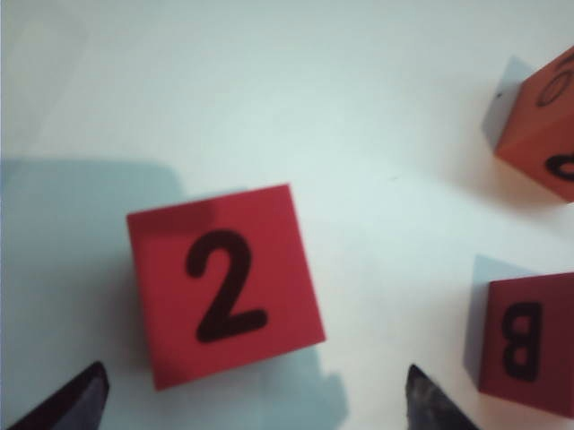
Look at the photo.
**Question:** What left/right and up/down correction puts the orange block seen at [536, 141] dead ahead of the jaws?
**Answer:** I'd say 12.0 centimeters right and 1.8 centimeters up.

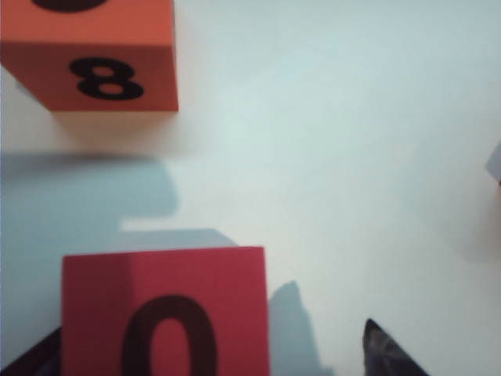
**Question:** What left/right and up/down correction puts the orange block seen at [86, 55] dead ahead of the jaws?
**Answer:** I'd say 4.0 centimeters left and 6.3 centimeters up.

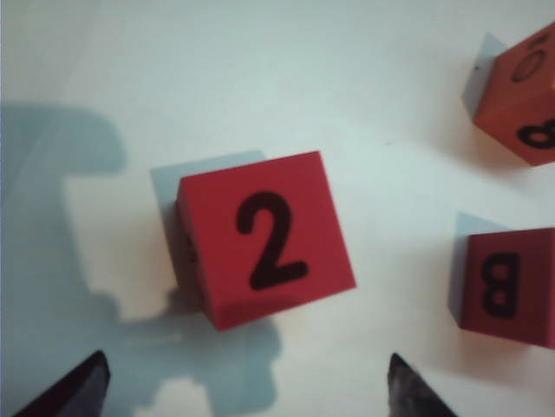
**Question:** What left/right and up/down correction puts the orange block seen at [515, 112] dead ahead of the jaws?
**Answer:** I'd say 12.8 centimeters right and 2.4 centimeters up.

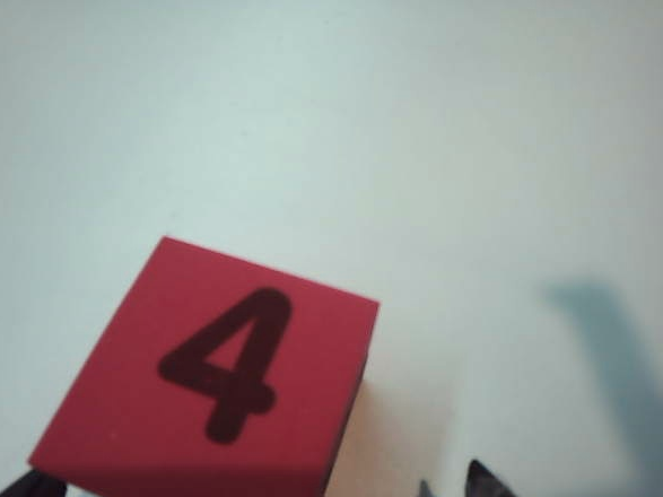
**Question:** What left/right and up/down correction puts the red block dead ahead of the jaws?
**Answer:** I'd say 0.8 centimeters left and 1.8 centimeters up.

